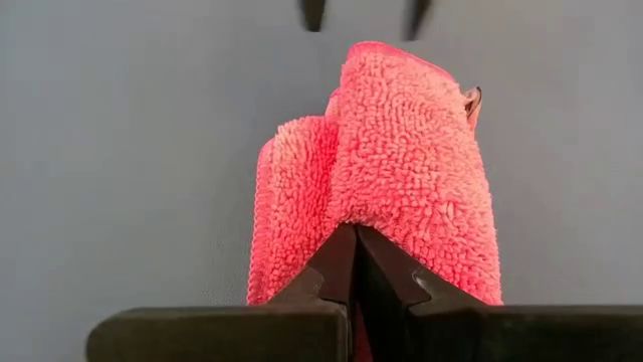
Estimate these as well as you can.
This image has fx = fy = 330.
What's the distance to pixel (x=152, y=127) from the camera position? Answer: 11 centimetres from the camera.
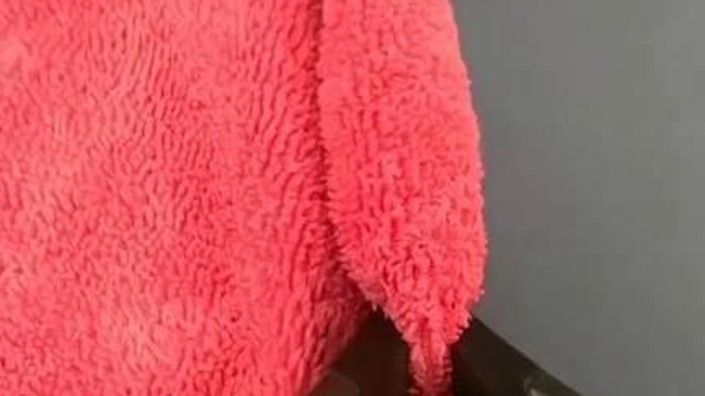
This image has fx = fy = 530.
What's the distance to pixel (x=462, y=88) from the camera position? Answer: 10 centimetres from the camera.
